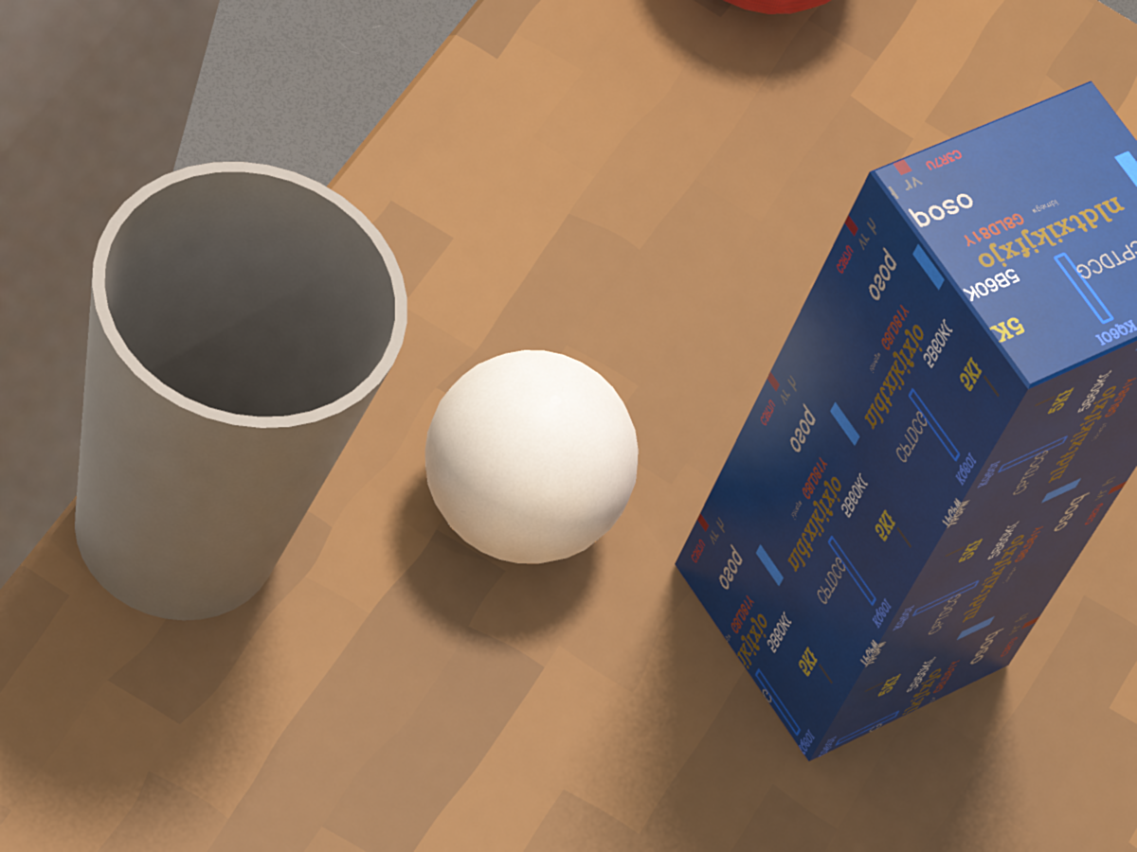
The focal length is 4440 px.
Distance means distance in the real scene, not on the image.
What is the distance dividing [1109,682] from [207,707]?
252mm

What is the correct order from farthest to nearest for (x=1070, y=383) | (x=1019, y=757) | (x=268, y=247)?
(x=1019, y=757) → (x=268, y=247) → (x=1070, y=383)

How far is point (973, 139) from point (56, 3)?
42.4 centimetres

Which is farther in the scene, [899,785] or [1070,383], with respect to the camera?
[899,785]

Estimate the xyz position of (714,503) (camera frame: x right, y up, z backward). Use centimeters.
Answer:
(3.9, -2.0, -117.5)

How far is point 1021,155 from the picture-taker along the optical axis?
3.498ft

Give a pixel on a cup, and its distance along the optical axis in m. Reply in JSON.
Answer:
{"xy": [232, 337], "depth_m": 1.151}

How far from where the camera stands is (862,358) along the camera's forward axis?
108.7cm

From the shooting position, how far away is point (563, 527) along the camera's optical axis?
3.808 feet

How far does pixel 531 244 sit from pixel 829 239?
0.294 ft

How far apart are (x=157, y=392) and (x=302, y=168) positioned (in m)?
1.00

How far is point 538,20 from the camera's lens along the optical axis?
129.7 cm

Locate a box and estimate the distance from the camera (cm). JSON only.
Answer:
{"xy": [934, 425], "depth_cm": 107.0}

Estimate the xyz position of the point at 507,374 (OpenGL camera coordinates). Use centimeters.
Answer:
(-1.6, 1.4, -116.3)

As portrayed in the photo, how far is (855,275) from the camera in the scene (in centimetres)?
107.6

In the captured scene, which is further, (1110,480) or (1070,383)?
(1110,480)

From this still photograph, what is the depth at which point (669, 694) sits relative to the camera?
118.5cm

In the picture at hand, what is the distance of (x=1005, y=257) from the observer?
3.440ft

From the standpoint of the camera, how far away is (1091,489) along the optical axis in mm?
1123
